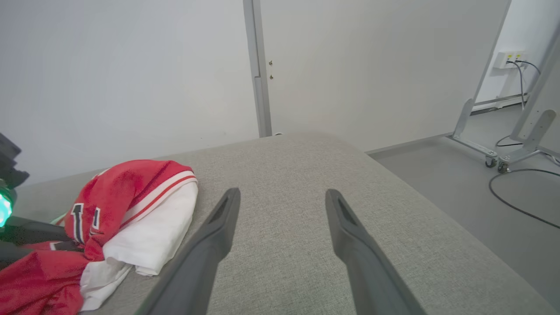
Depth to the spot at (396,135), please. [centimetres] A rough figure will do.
92
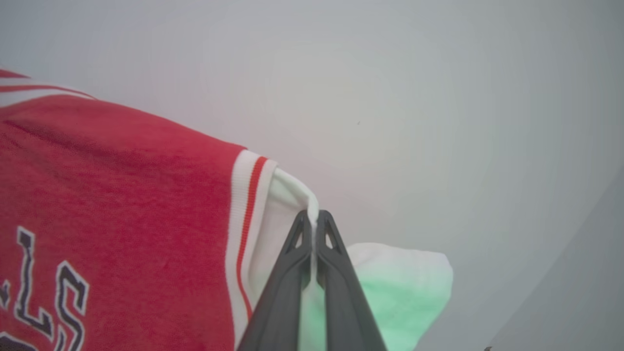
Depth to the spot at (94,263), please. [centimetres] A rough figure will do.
14
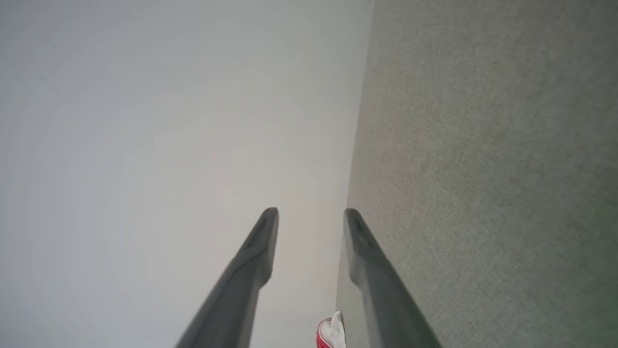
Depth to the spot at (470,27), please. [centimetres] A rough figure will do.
14
